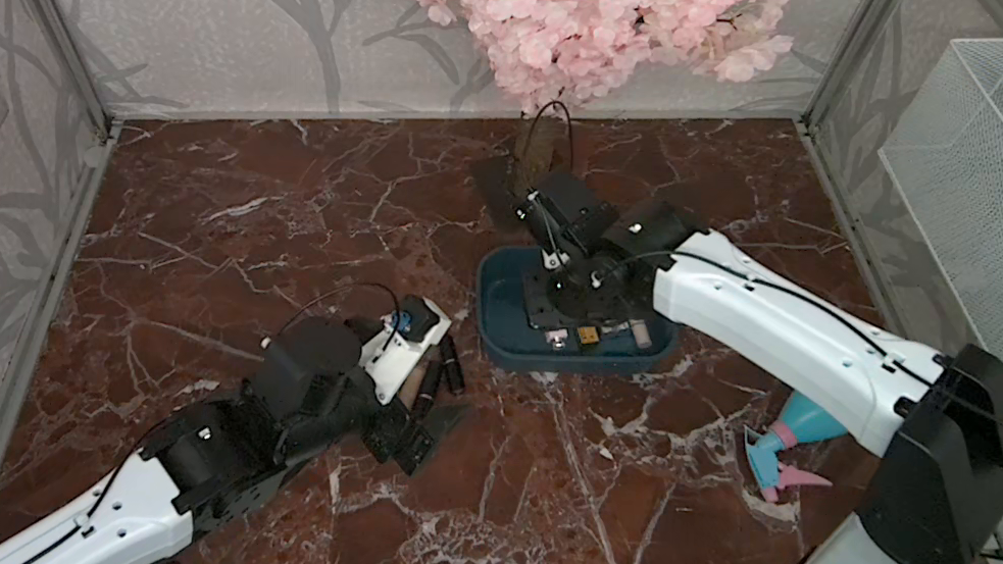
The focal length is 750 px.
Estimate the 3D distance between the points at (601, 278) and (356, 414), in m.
0.235
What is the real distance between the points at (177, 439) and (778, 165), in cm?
99.2
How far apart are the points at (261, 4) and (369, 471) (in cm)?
66.9
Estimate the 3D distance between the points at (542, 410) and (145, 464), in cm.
52.8
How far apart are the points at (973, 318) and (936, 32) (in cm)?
42.7
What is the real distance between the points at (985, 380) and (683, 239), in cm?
20.0
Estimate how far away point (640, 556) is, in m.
0.812
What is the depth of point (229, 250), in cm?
107.1
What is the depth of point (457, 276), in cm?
104.4
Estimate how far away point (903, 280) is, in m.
1.070
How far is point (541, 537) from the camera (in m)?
0.824
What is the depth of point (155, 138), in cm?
121.6
